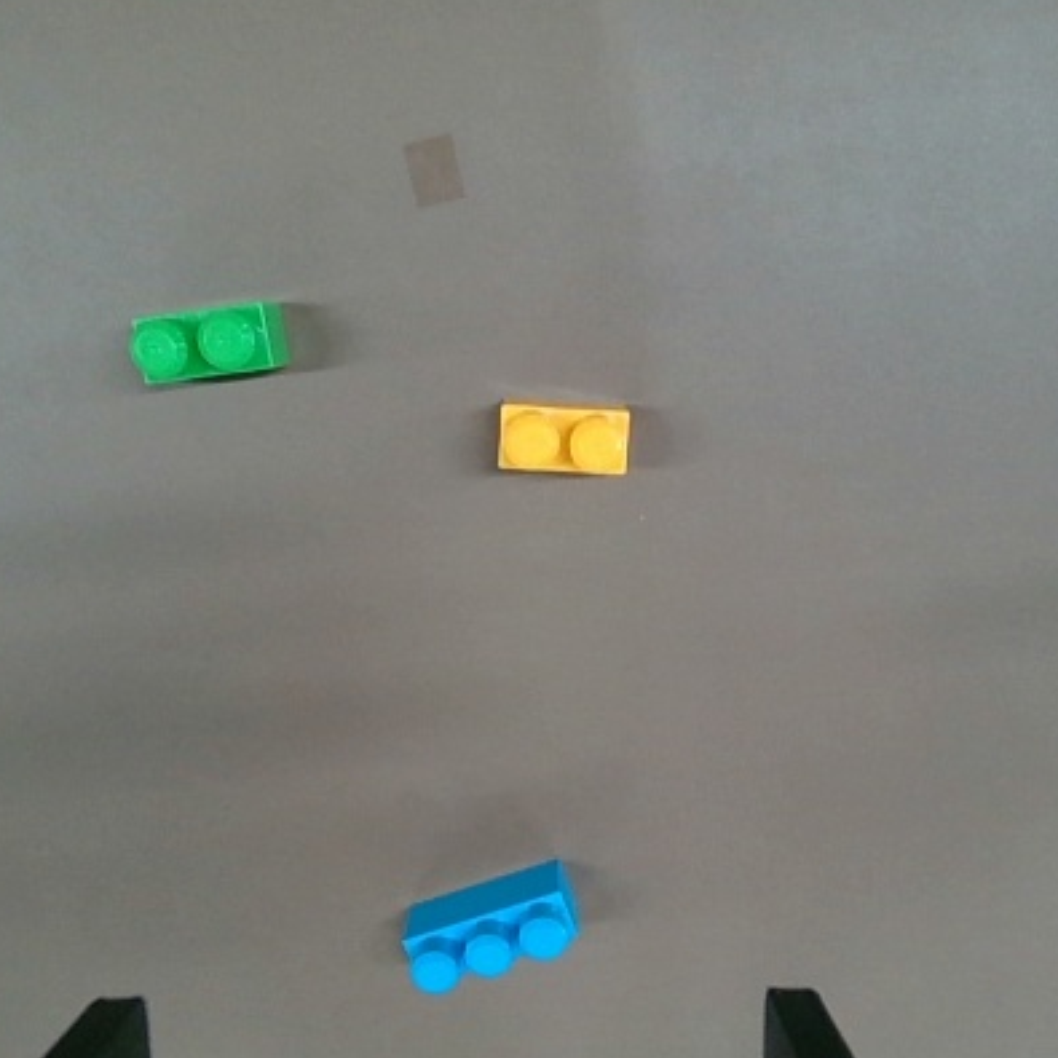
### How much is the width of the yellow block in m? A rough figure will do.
0.03 m

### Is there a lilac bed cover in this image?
no

